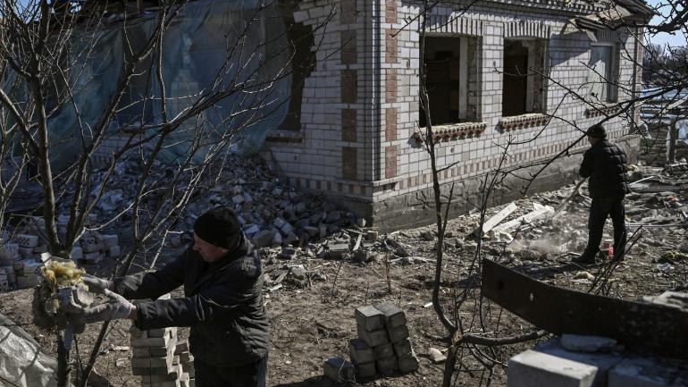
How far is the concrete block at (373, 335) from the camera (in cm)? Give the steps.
Endpoints: (357, 335), (388, 339)
Physical size ≈ 25.0 cm
Size in pixels = √((388 - 357)² + (339 - 335)²) = 31 px
Focal length ≈ 580 px
Distance from the camera = focal length × physical size / size in pixels = 580 × 25.0 / 31 = 467.7 cm
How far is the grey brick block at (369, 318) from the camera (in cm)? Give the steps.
Endpoints: (355, 318), (384, 318)
Physical size ≈ 23.8 cm
Size in pixels = 384 - 355 = 29 px
Distance from the camera = focal length × physical size / size in pixels = 580 × 23.8 / 29 = 476.0 cm
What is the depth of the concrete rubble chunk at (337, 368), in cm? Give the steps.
Endpoints: (322, 370), (354, 370)
Physical size ≈ 25.0 cm
Size in pixels = 354 - 322 = 32 px
Distance from the camera = focal length × physical size / size in pixels = 580 × 25.0 / 32 = 453.1 cm
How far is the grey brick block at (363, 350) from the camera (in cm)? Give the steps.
Endpoints: (357, 337), (357, 366)
Physical size ≈ 23.3 cm
Size in pixels = 366 - 337 = 29 px
Distance from the camera = focal length × physical size / size in pixels = 580 × 23.3 / 29 = 466.0 cm
